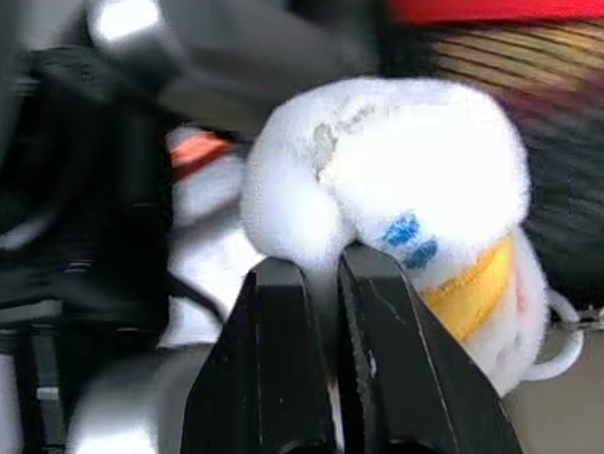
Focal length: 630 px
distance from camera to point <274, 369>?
about 7.0 centimetres
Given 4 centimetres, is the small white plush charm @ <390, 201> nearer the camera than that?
no
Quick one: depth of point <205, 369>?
about 7.5 centimetres
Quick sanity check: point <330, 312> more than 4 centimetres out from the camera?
yes
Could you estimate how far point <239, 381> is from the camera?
about 7.0 centimetres
